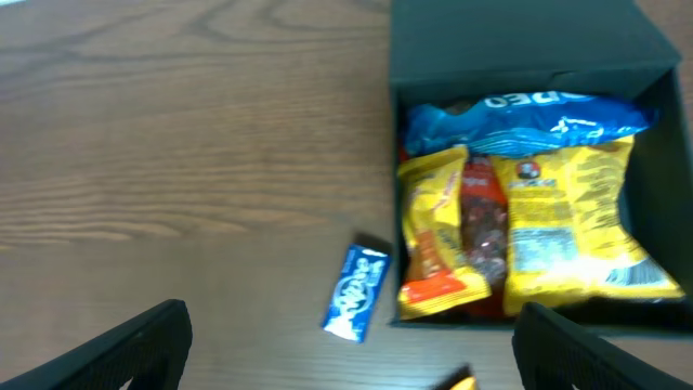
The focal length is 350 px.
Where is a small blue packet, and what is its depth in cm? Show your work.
Location: (366, 261)
Edge pixels: (341, 337), (370, 250)
Size in the image = sqrt((370 - 341)^2 + (337 - 250)^2) = 92 px
Actual size: about 7.7 cm
Depth = focal length * actual size / size in the image = 350 * 7.7 / 92 = 29.3 cm
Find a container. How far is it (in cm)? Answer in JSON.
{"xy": [478, 48], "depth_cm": 27.7}
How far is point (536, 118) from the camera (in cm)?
27.0
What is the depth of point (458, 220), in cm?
26.2
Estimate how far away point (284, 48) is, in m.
0.39
